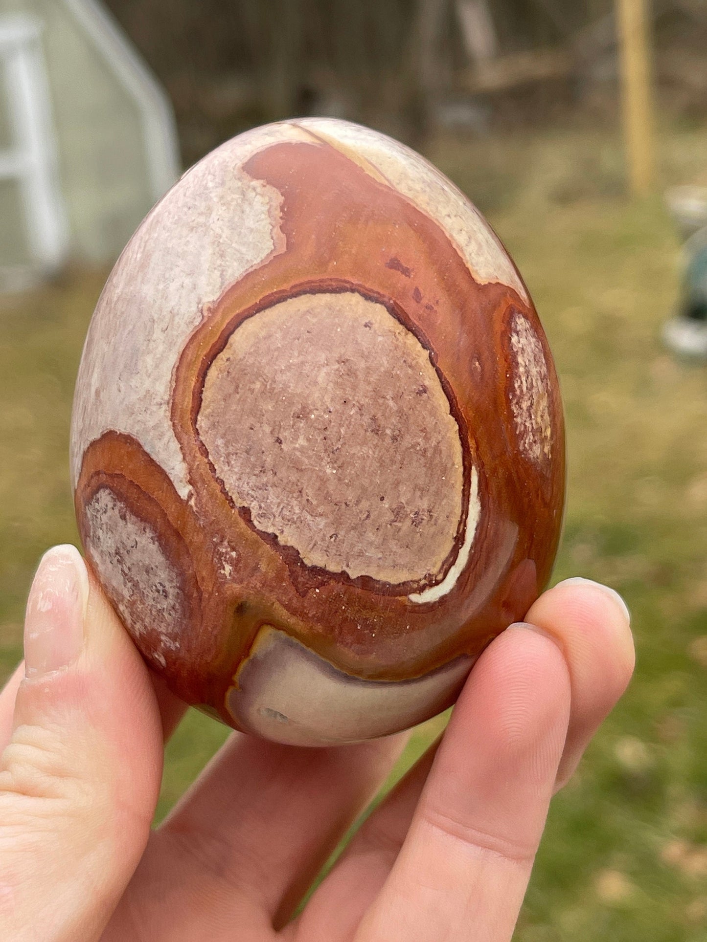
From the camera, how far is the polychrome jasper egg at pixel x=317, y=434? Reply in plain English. About 18.6 centimeters from the camera.
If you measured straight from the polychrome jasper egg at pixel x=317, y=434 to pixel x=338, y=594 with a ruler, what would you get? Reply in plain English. I get 2.1 centimeters.
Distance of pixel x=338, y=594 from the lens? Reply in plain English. Its depth is about 18.9 centimeters.
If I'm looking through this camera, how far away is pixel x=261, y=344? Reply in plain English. Roughly 18.8 centimeters.
